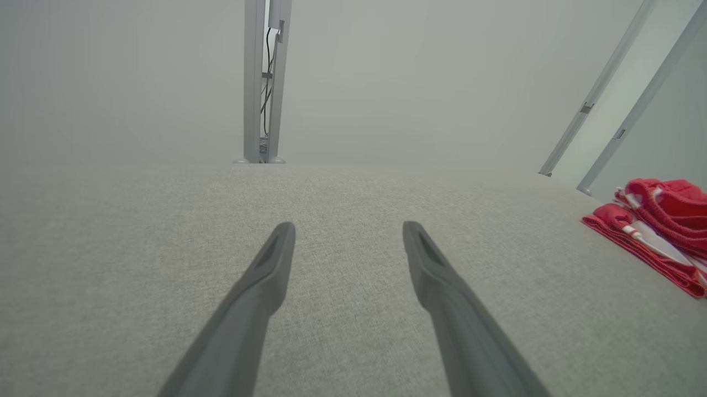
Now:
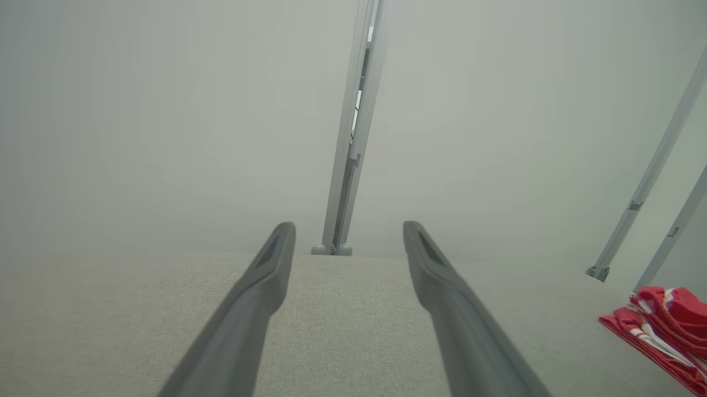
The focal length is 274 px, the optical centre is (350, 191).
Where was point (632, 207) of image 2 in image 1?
[583, 109]
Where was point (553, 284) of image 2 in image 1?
[523, 185]
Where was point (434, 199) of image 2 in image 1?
[386, 96]
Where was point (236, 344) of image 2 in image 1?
on the gripper
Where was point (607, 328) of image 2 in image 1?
[593, 230]
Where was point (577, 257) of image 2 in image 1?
[524, 163]
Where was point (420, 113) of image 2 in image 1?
out of view
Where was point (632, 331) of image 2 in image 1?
[625, 228]
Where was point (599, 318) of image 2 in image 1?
[582, 219]
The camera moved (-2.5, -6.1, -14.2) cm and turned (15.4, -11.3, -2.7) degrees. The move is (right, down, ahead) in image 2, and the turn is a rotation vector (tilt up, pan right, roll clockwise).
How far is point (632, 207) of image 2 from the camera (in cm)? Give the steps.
Same point in image 1: (583, 109)
Lens distortion: too large to triangulate
Estimated depth ≈ 84.3 cm
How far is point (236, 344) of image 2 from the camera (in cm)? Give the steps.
Same point in image 1: it moves with the camera, so can't triangulate
Estimated depth ≈ 6.3 cm
